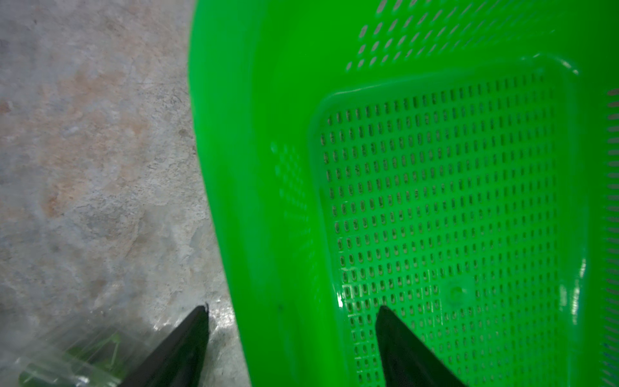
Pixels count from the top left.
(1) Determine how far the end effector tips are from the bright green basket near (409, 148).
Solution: 12.3 centimetres.
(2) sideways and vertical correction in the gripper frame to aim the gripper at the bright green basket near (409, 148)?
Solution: Right by 7.7 centimetres, then up by 4.7 centimetres.
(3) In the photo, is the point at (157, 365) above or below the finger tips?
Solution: Below.
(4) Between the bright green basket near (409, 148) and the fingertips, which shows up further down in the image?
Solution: The fingertips.
